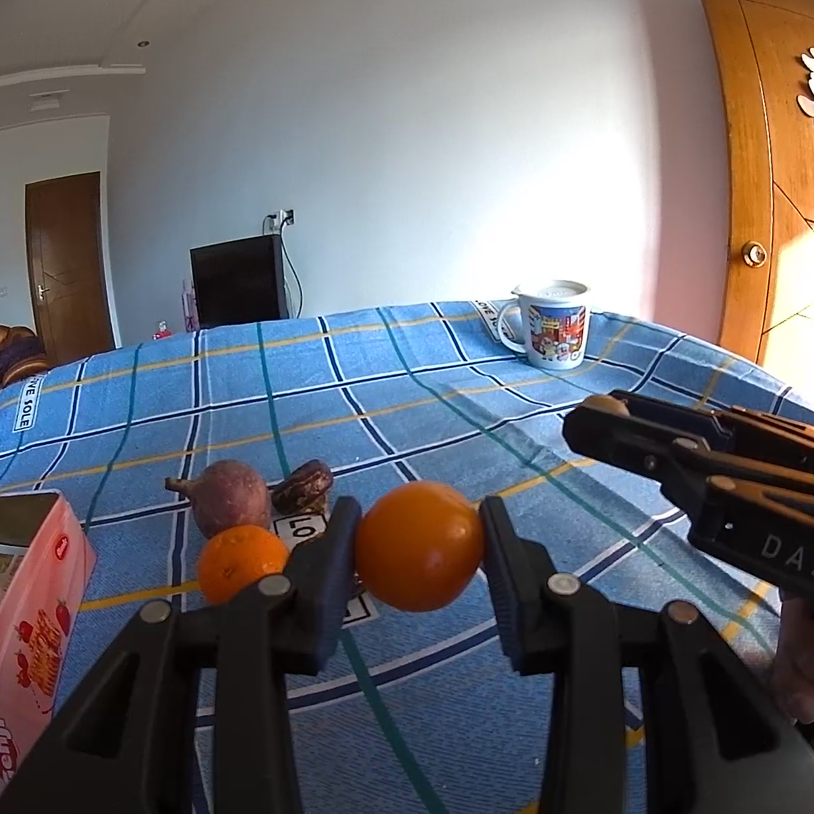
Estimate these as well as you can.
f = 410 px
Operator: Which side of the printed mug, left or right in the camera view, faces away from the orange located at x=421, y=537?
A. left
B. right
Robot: B
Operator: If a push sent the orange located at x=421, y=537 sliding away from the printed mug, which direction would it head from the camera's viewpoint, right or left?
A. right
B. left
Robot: B
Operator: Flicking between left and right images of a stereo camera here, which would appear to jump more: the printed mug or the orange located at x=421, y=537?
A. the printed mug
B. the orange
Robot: B
